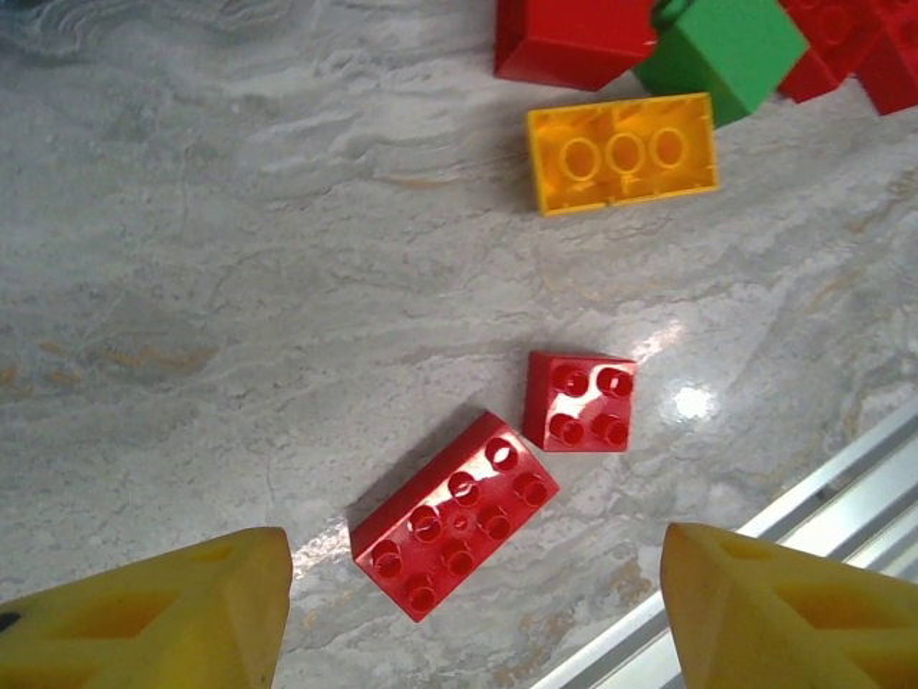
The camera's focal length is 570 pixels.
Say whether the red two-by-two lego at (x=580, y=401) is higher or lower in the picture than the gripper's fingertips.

The red two-by-two lego at (x=580, y=401) is higher in the picture.

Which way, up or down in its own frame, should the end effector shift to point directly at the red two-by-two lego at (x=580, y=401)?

You'd move down.

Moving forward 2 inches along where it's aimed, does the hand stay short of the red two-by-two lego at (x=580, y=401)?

Yes.

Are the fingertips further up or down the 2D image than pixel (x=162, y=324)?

In the 2D image, the fingertips appear further down.

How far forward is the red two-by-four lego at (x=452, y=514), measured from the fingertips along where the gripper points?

About 6.9 centimetres along the axis.

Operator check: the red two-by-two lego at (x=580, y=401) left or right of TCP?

Right for the red two-by-two lego at (x=580, y=401).

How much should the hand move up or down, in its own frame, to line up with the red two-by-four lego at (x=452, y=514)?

It's 5.4 centimetres down.

